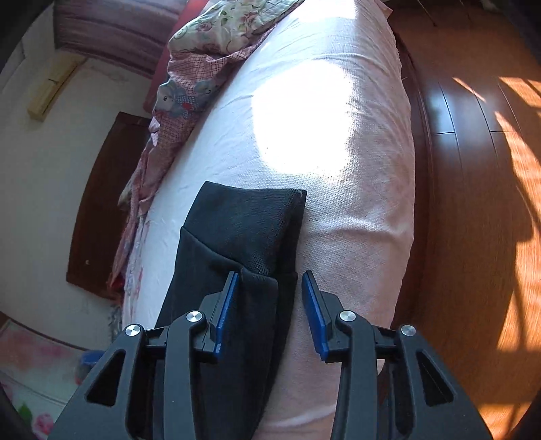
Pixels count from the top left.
Has the point at (346,209) got more than 26 centimetres of space between it and the camera?
=> No.
The point at (273,108): less than 10 centimetres from camera?
=> No.
How far from the camera would you say the point at (277,287) is in cm?
=> 11.8 centimetres.
Estimate how far from the lens the point at (312,54) is. (Unit: cm)
=> 18.6 centimetres.
From where the camera stands, is the point at (247,351) or the point at (190,270) closer?
=> The point at (247,351).
Checking: how far is the point at (165,140) from my camera right now in cm?
=> 53.0 centimetres.
